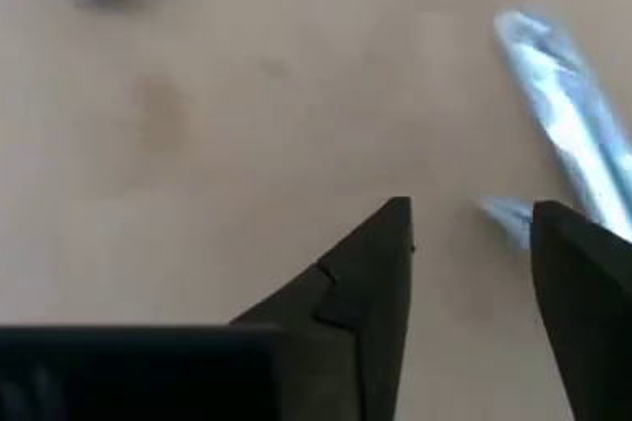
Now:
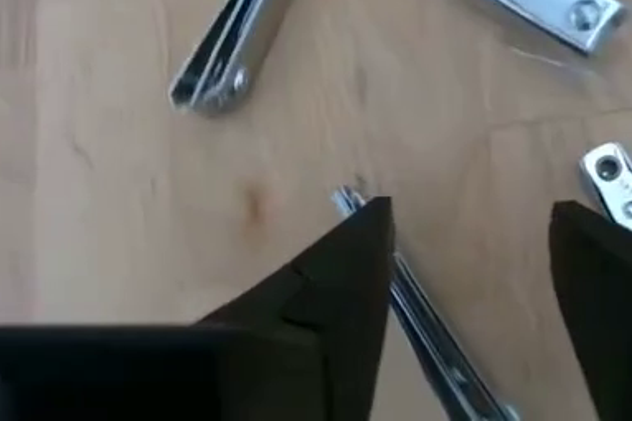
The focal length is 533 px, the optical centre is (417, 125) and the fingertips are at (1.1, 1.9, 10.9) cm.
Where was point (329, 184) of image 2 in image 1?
[241, 75]
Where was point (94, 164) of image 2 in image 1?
out of view
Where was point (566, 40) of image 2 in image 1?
out of view
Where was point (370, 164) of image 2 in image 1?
[284, 51]
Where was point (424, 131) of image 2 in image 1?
[342, 13]
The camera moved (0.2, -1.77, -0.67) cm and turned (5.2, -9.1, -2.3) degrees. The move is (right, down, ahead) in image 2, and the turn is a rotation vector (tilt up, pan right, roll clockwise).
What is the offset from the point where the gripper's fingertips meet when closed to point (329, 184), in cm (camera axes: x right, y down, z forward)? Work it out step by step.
In image 1: (241, 75)
Lens distortion: small
Without the rotation = (241, 75) rotated by (-5.2, 9.1, 2.3) degrees = (333, 120)
Parallax in y = 120 - 184 = -64 px
Pixels from centre = 120 - 125 = -5 px
Depth = (focal length * move down - pixels from centre * move ahead) / parallax = (533 * (-1.77) - (-5) * (-0.67)) / (-64) = (-943.41 - 3.35) / (-64) = -946.76 / (-64) = 14.8 cm
Right of the camera = (x - centre x) * depth / focal length = (329 - 417) * 14.8 / 533 = -2.4 cm
Down from the camera = (y - centre y) * depth / focal length = (184 - 125) * 14.8 / 533 = 1.6 cm
From the fingertips = (right, down, depth) - fingertips = (-2.4, 1.6, 14.8) - (1.1, 1.9, 10.9) = (-3.5, -0.3, 3.9) cm
If I closed now, would that point be between the fingertips? no
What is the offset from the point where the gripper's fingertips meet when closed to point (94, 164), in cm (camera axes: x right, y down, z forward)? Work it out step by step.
In image 1: out of view, so can't triangulate
Estimated depth ~ 16.3 cm
Right of the camera = (x - centre x) * depth / focal length = (94 - 417) * 16.3 / 533 = -9.9 cm
Down from the camera = (y - centre y) * depth / focal length = (164 - 125) * 16.3 / 533 = 1.2 cm
From the fingertips = (right, down, depth) - fingertips = (-9.9, 1.2, 16.3) - (1.1, 1.9, 10.9) = (-11.0, -0.7, 5.4) cm
If I closed now, would that point be between the fingertips? no
